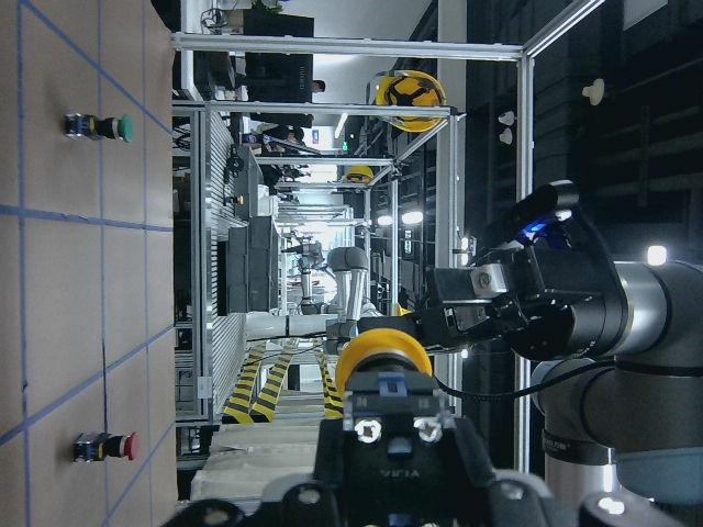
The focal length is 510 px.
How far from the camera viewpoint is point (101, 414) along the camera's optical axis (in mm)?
801

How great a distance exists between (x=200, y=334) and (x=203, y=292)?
0.491 feet

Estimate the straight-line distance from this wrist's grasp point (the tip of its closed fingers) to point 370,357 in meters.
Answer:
0.035

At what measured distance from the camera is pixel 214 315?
1892mm

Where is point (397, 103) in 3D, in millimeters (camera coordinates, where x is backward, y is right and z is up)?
(-1939, 162, 616)

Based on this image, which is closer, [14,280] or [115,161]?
[14,280]

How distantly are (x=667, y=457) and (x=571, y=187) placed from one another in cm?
23.2

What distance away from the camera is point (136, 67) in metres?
0.994

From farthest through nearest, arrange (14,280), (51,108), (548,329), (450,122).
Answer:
(450,122) > (51,108) > (14,280) > (548,329)

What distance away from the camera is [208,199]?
1.804 metres

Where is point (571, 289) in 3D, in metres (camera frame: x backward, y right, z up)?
(-0.317, 0.135, -0.015)

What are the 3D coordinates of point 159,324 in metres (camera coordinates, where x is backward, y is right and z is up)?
(-1.149, -0.439, -0.133)

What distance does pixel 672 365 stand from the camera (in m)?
0.404

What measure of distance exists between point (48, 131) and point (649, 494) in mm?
749

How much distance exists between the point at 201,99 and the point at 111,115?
1086 millimetres

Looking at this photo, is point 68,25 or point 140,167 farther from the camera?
point 140,167

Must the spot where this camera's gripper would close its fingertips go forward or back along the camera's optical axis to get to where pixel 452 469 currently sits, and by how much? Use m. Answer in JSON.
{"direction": "back", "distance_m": 0.038}

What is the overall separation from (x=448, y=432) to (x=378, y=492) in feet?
0.082

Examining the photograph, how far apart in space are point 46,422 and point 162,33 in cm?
91.1

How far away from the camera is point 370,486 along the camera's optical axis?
4.55 inches

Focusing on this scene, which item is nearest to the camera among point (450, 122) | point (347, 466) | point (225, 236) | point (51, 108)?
point (347, 466)

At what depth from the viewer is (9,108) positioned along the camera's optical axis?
0.545m

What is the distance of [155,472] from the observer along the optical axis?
1093 millimetres

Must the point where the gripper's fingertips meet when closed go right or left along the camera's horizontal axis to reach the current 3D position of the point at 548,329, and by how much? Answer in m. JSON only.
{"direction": "right", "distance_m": 0.121}

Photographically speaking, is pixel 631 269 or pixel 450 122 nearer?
pixel 631 269

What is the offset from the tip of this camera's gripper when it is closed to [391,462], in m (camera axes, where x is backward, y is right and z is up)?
(0.033, -0.003, 0.008)

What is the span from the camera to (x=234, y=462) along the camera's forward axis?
2806 mm
